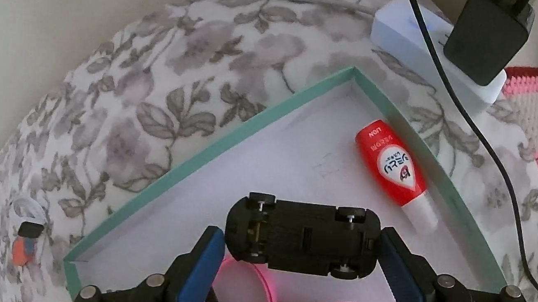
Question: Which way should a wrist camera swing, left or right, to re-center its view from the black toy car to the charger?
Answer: Right.

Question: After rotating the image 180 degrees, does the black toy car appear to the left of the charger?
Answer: No.

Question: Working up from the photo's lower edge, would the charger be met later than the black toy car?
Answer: Yes.

